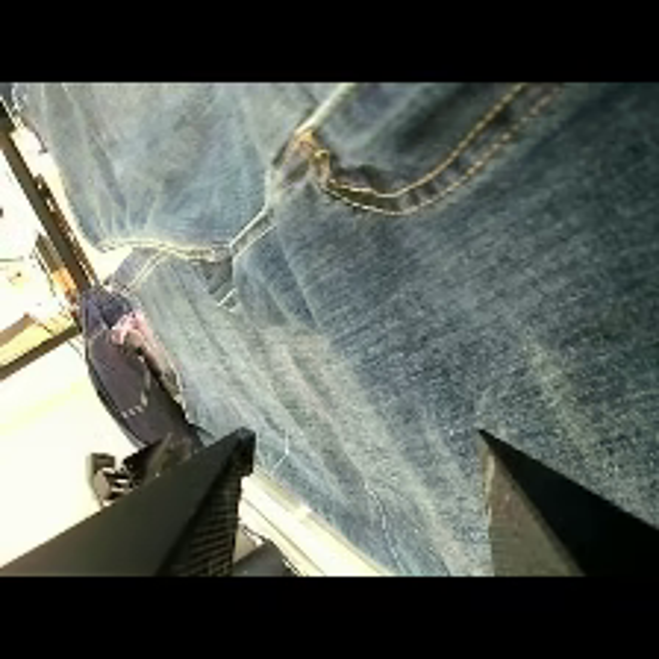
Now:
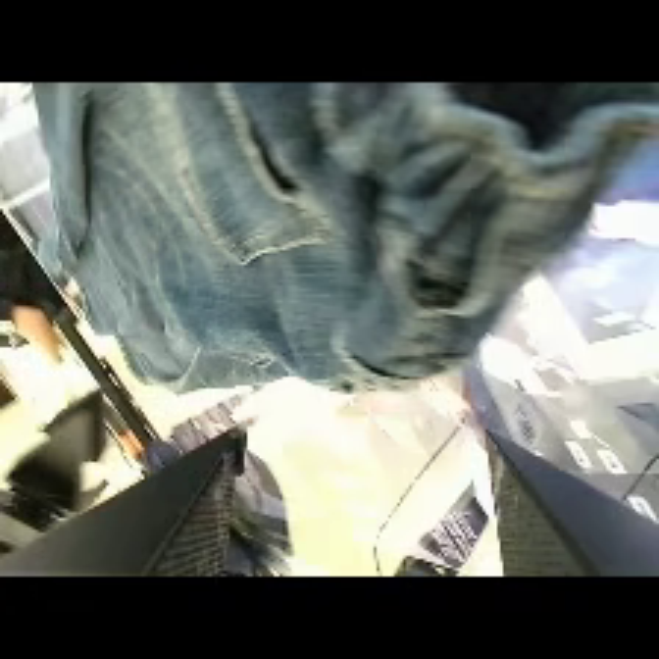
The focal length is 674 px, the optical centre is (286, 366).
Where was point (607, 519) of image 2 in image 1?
on the gripper
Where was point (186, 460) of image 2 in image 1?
on the gripper
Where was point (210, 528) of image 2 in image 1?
on the gripper
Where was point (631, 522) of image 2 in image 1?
on the gripper
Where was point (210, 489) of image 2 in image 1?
on the gripper
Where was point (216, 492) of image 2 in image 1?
on the gripper
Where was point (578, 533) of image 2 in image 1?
on the gripper
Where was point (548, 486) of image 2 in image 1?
on the gripper
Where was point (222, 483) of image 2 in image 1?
on the gripper
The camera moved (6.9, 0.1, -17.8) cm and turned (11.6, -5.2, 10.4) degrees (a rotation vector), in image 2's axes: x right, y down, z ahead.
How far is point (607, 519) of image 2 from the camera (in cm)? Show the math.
In image 1: it moves with the camera, so can't triangulate
Depth by eye: about 11.7 cm
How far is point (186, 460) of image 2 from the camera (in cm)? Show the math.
In image 1: it moves with the camera, so can't triangulate
Depth by eye: about 14.6 cm
